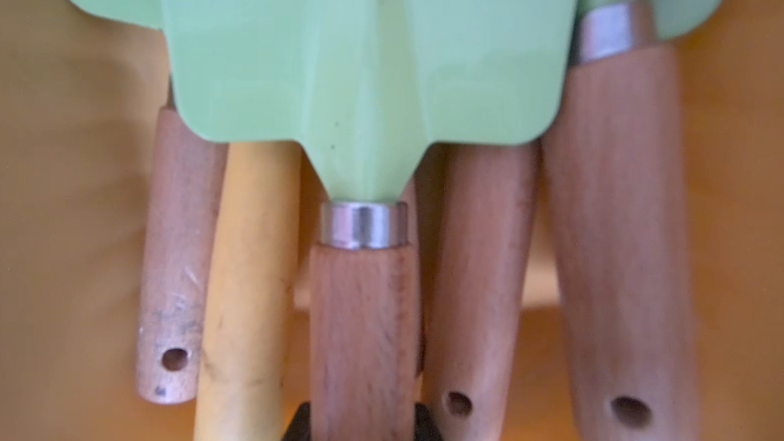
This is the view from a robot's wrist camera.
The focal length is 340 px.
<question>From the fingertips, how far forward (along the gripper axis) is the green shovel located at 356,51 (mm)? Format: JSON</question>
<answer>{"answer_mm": 6}</answer>
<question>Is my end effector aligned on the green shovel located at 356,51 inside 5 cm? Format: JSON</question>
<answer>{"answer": false}</answer>
